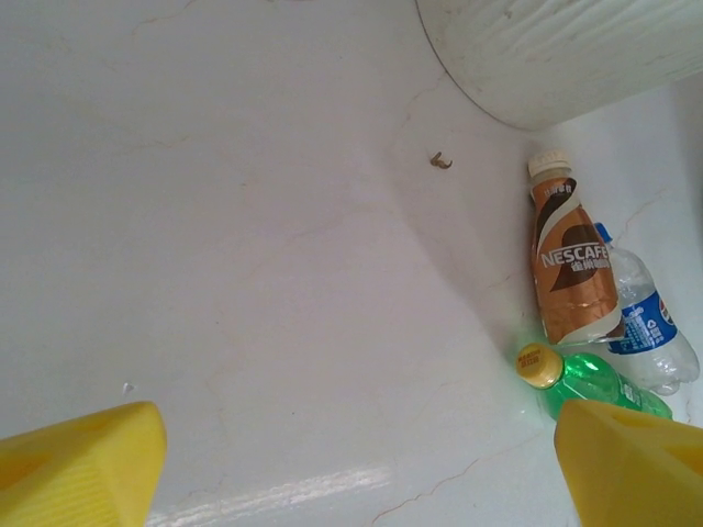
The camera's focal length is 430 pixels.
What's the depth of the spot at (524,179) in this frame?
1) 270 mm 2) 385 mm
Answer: 2)
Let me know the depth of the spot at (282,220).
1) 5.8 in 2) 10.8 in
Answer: 2)
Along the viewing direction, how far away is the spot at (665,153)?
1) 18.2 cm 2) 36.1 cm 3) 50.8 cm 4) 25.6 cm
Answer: 3)
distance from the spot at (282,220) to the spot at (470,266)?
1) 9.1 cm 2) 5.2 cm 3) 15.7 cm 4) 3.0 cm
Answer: 3)
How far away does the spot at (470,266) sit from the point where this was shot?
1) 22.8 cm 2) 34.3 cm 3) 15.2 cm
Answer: 2)
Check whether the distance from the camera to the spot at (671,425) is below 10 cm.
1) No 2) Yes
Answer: 2)
